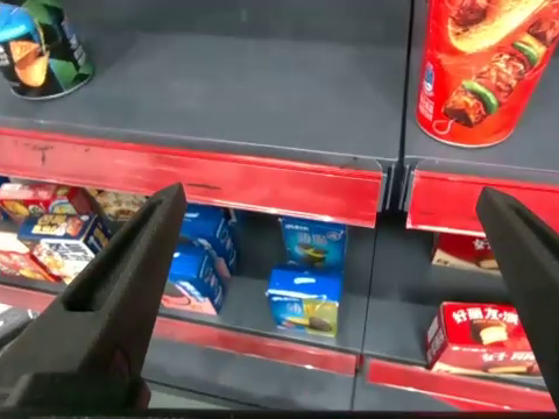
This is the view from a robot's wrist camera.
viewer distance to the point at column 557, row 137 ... 9.3in
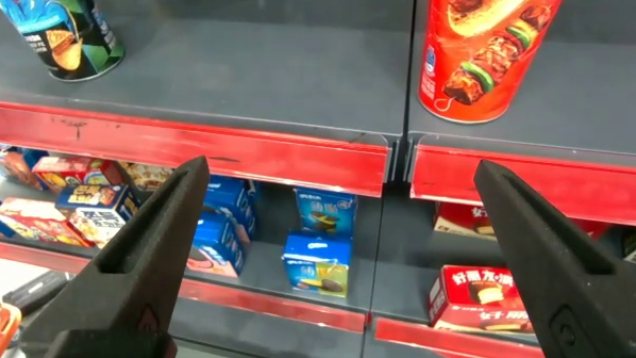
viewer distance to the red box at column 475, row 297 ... 17.4in
